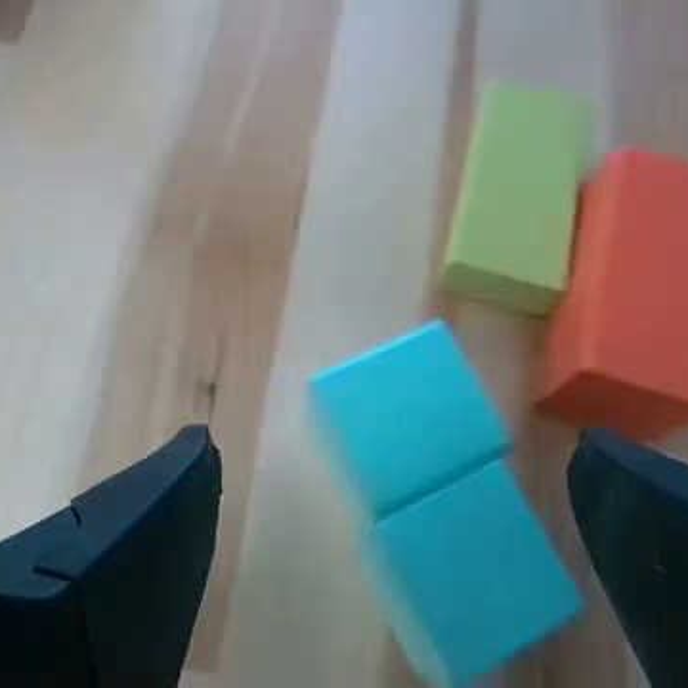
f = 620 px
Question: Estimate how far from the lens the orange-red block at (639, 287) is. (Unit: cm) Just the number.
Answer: 13.9

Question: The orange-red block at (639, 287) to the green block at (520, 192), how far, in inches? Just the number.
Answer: 1.6

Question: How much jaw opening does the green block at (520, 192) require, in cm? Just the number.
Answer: 3.0

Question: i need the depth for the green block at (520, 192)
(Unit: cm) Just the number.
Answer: 16.2

